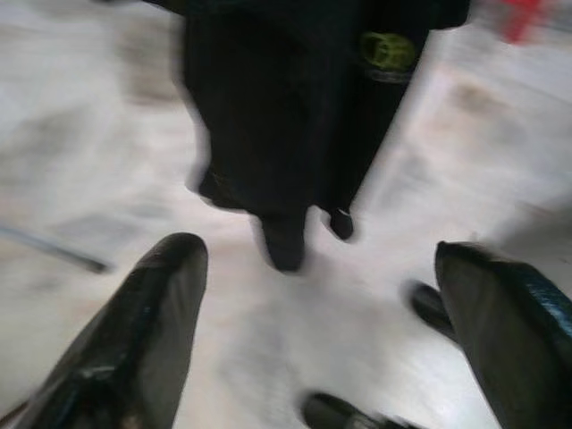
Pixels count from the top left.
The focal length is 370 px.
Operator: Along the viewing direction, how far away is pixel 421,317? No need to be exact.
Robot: Around 71 cm.
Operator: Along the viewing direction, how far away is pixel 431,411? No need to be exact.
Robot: Around 65 cm.
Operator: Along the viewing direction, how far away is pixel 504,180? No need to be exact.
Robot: Around 84 cm.
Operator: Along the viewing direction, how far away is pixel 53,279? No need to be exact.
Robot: Around 78 cm.
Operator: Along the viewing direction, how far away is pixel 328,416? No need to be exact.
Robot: Around 63 cm.
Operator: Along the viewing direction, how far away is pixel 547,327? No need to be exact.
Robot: Around 6 cm.
